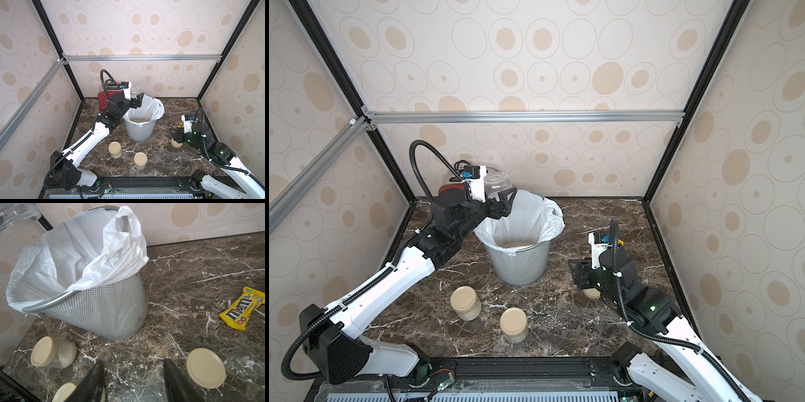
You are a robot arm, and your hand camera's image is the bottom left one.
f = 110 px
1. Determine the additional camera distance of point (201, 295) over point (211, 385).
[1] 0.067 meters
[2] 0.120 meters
2
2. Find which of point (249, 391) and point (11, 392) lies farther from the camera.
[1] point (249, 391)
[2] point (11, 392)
2
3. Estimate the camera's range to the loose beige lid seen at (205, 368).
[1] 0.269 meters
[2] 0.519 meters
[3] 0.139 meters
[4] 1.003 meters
1
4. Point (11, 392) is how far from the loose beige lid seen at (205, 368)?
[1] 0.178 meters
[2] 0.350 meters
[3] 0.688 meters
3
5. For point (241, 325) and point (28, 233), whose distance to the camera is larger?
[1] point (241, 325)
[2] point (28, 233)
2
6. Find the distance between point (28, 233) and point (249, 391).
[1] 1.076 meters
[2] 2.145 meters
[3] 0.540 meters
1
